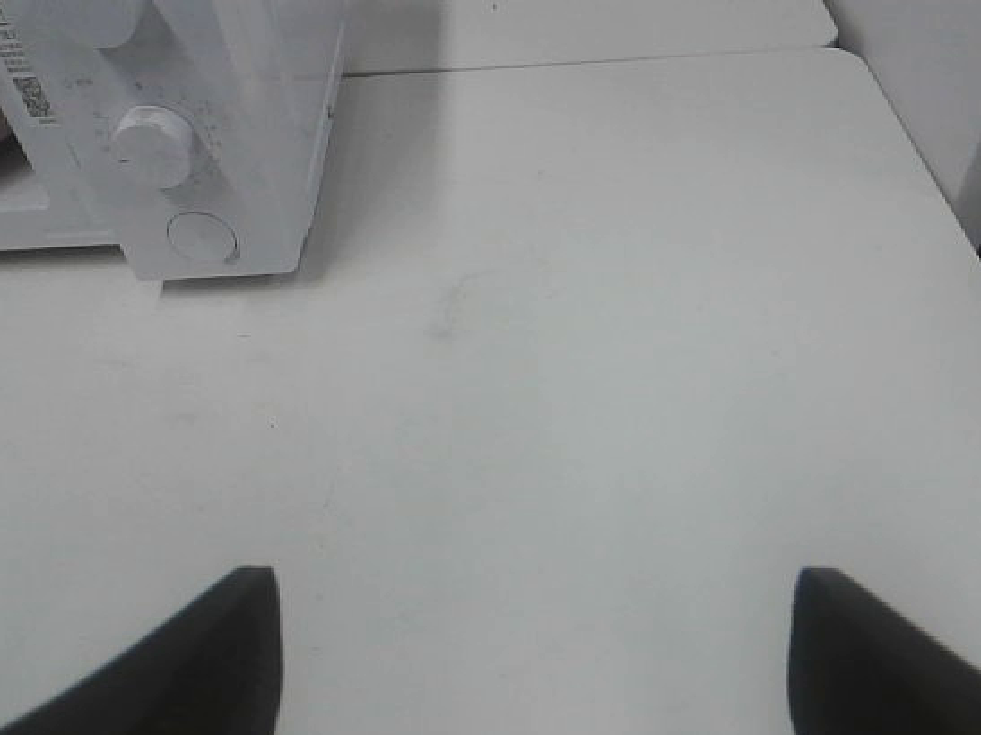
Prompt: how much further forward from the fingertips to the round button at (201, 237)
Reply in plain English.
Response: Around 398 millimeters forward.

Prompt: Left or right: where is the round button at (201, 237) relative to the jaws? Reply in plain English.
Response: Left, judging by the image.

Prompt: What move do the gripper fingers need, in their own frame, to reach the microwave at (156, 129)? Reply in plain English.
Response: I'd say 174 millimeters left, 37 millimeters up and 347 millimeters forward.

